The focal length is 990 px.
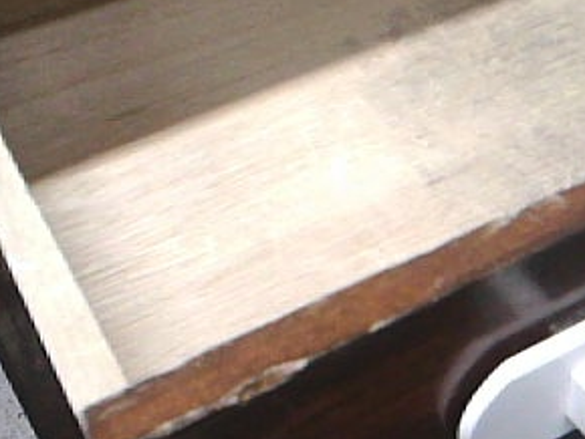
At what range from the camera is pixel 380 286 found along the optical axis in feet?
0.468

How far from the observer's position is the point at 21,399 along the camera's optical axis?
297mm

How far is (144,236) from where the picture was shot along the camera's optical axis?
260 millimetres

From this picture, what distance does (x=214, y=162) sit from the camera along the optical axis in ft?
0.915

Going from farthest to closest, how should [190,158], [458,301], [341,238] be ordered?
[190,158] > [341,238] > [458,301]

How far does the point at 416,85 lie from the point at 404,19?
3.4 cm

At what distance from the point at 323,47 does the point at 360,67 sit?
15mm

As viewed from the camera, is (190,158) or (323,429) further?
(190,158)

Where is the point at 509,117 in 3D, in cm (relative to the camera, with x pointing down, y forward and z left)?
(-2.9, 28.6, -6.3)

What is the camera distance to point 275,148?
0.283 meters

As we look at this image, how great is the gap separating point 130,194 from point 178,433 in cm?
14.4

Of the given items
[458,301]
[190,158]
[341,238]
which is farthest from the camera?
[190,158]

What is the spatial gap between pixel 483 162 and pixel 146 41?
0.111 meters

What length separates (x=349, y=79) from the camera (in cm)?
30.3

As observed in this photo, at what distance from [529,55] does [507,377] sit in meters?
0.171

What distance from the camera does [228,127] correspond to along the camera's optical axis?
28.8 cm

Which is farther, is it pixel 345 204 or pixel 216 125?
pixel 216 125

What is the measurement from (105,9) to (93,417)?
211mm

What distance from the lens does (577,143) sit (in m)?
0.275

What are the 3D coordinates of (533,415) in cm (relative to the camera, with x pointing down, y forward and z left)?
(3.3, 16.6, -4.1)

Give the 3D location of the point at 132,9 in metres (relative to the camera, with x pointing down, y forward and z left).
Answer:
(-0.066, 0.320, 0.050)

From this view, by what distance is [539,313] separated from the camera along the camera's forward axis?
156 millimetres

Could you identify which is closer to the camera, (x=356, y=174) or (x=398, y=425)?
(x=398, y=425)
